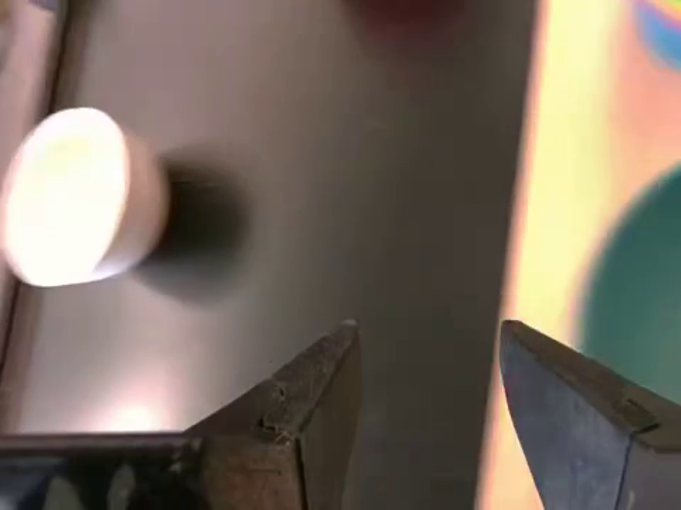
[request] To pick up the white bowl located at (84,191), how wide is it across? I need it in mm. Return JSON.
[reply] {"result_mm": 145}
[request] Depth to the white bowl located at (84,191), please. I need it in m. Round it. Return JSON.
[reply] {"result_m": 0.43}
